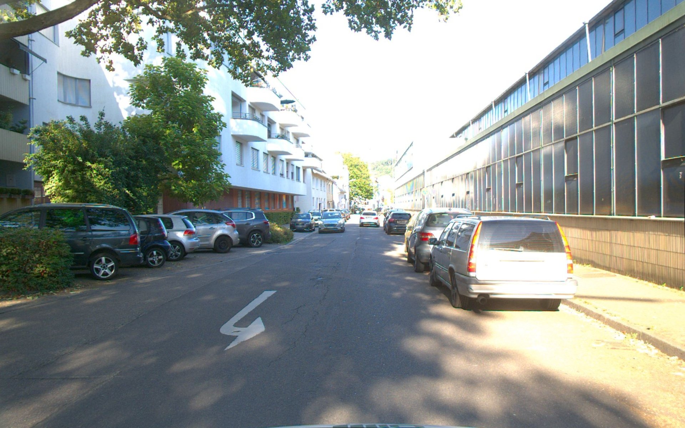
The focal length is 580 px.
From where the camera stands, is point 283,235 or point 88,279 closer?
point 88,279

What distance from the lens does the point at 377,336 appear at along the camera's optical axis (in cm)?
681

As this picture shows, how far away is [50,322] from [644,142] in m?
10.9

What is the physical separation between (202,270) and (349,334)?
9.59 metres

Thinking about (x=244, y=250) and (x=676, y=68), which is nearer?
(x=676, y=68)

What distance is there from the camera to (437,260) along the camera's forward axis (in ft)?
37.3

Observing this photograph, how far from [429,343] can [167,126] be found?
2590cm

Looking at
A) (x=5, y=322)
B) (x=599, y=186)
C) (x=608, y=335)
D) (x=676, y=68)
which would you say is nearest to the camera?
(x=608, y=335)

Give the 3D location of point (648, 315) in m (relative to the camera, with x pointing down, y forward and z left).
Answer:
(1.32, 7.61, -3.97)

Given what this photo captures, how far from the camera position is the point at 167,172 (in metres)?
29.1

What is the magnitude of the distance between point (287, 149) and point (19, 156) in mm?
24960

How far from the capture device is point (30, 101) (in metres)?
28.5

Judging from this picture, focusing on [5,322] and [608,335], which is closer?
[608,335]

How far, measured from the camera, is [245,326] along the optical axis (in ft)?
24.7

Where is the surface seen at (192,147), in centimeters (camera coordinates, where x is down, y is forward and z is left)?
(-298, 2829, 764)

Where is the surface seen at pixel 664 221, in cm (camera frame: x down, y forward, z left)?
(18, 1020, -560)

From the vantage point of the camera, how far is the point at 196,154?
2848cm

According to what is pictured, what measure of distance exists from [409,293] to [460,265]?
1.95m

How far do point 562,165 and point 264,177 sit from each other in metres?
34.2

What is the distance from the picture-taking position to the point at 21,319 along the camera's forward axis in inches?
341

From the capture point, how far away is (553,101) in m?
16.3

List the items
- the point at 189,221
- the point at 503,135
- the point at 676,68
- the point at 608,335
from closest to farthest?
the point at 608,335, the point at 676,68, the point at 189,221, the point at 503,135

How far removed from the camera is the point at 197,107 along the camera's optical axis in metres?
29.4
